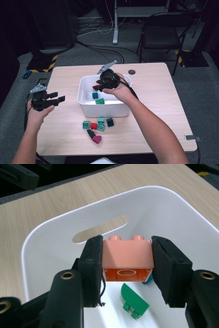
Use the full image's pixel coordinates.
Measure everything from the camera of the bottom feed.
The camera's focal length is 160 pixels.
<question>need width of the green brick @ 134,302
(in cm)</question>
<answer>approx. 4.3 cm</answer>
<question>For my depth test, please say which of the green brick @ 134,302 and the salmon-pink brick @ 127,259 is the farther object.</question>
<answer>the green brick</answer>
